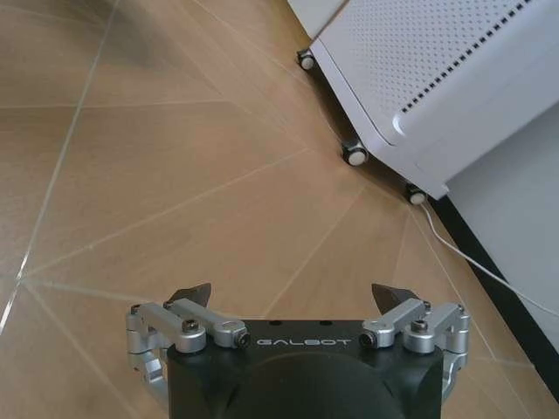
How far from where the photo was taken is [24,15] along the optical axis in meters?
0.382

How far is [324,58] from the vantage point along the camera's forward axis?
1.029 meters

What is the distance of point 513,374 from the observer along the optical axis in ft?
2.233

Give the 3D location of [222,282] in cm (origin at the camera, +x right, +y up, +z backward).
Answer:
(-5.2, -6.9, -33.2)

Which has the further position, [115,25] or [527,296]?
[527,296]

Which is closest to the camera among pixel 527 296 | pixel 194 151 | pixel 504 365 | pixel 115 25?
pixel 194 151

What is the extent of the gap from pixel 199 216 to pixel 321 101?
76.3 cm

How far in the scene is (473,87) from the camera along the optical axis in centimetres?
68.3

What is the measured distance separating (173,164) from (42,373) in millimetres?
246

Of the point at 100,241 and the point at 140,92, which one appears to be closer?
the point at 100,241

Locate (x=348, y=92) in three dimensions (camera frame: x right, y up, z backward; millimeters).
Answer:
(189, 310, -883)

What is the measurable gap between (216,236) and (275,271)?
0.082 m

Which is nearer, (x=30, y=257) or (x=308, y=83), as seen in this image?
(x=30, y=257)

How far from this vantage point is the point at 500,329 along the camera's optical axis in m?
0.802

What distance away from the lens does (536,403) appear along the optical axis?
666 millimetres

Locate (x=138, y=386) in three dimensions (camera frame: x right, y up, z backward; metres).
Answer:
(-0.092, -0.117, -0.228)

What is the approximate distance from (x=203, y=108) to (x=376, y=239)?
0.385m

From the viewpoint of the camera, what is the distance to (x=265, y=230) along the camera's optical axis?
1.417 ft

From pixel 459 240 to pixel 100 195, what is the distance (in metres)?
1.007

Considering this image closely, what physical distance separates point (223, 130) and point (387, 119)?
0.408m

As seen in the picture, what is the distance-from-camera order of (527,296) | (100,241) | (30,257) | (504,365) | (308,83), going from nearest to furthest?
(30,257), (100,241), (504,365), (527,296), (308,83)

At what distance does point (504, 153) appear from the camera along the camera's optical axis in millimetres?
1007

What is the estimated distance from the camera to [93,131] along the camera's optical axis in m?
0.344
